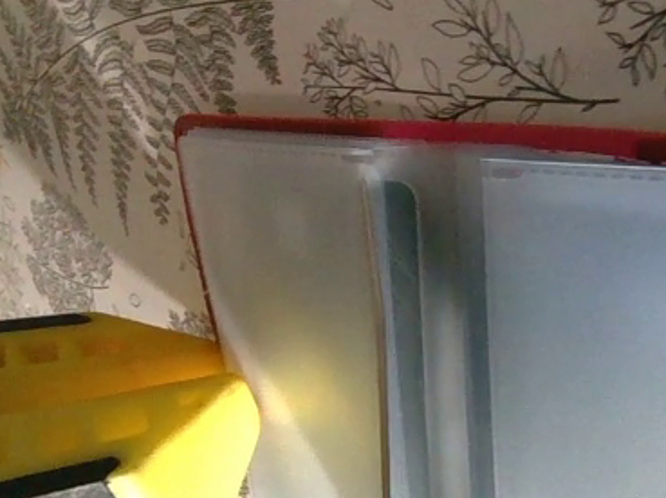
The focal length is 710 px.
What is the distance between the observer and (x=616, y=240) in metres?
0.090

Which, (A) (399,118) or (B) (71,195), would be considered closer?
(A) (399,118)

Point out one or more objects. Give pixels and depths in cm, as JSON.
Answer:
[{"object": "thin credit card", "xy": [383, 372], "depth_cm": 12.5}]

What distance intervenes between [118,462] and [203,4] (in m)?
0.090

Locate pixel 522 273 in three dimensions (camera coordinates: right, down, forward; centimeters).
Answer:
(2.8, 0.4, 10.2)

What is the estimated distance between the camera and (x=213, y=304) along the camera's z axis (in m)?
0.164

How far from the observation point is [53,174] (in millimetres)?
230

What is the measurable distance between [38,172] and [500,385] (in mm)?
184

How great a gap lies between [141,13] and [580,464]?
5.23 inches

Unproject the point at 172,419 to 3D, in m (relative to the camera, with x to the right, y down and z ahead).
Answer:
(-0.031, 0.033, 0.138)

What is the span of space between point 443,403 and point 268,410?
0.049 meters

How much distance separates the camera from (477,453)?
118mm

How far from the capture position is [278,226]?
140 mm

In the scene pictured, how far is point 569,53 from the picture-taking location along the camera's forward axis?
90 millimetres

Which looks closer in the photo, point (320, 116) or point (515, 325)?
point (515, 325)

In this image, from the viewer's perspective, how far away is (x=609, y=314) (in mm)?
94

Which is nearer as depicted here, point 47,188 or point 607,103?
point 607,103

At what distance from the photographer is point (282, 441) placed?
156 millimetres
